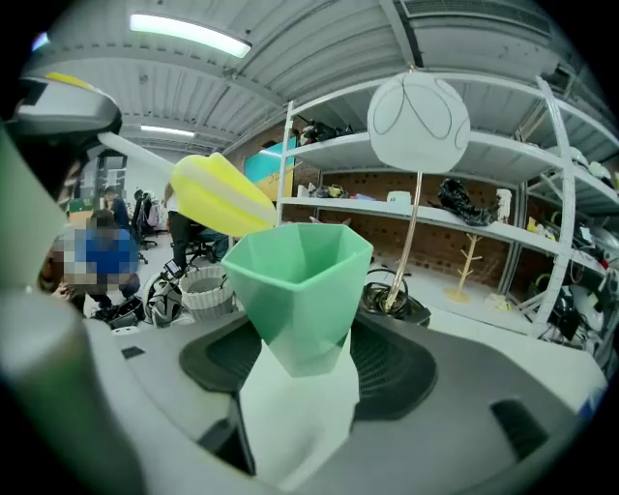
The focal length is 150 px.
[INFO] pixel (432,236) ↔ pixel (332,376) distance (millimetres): 1443
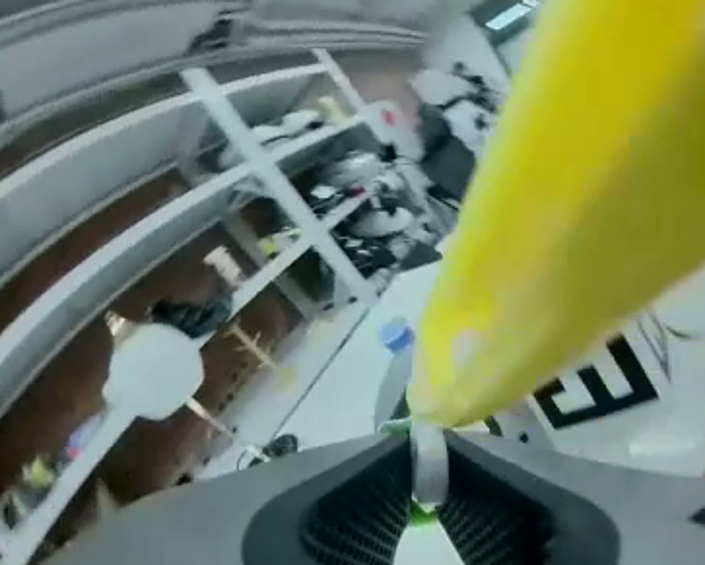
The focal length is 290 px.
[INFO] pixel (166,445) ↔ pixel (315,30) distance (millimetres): 3504
